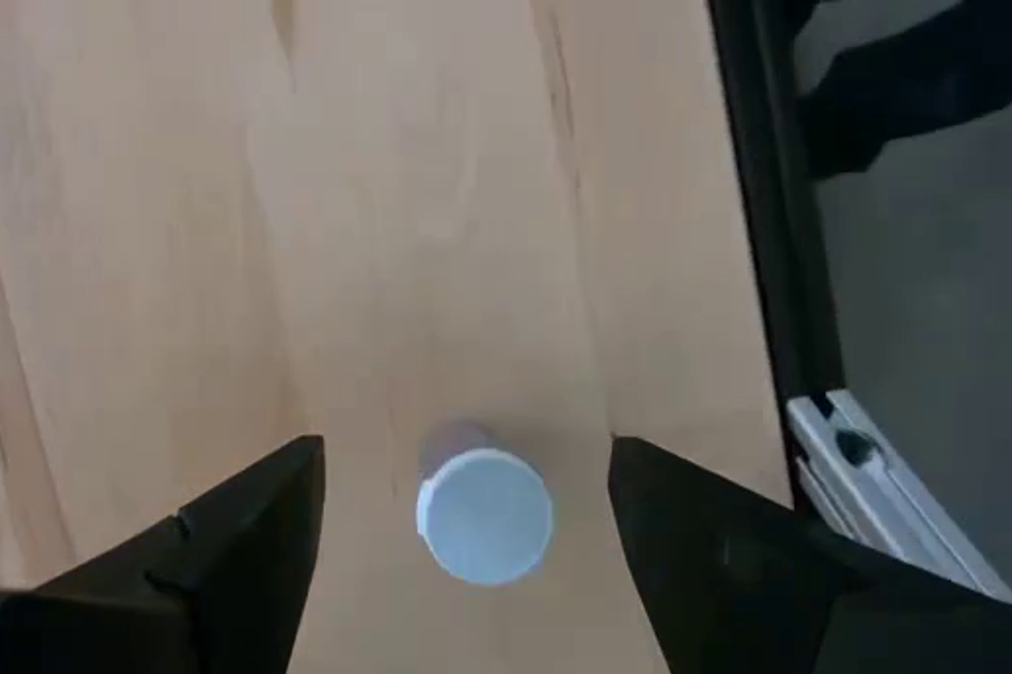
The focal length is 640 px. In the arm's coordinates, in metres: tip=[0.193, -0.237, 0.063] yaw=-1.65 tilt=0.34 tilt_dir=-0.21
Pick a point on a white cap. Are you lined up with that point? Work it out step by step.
White cap: pixel (485, 502)
Going straight down, the gripper lands at: (465, 448)
Gap right in the image ≈ 0.004 m
Gap up in the image ≈ -0.012 m
Image right, in the arm's axes = (cos(yaw), sin(yaw)) = (cos(-1.65), sin(-1.65)) = (-0.079, -0.997)
Image up, in the arm's axes = (-sin(yaw), cos(yaw)) = (0.997, -0.079)
Move = gap right × image right + gap up × image up = 0.004 × (-0.079, -0.997) + (-0.012) × (0.997, -0.079) = (-0.012, -0.003) m
Target = tip + move = (0.193, -0.237) + (-0.012, -0.003) = (0.181, -0.240) m
Distance to move = √((-0.012)² + (-0.003)²) = 0.012 m
Lined up (within 0.02 m)? 0.012 < 0.02, so yes
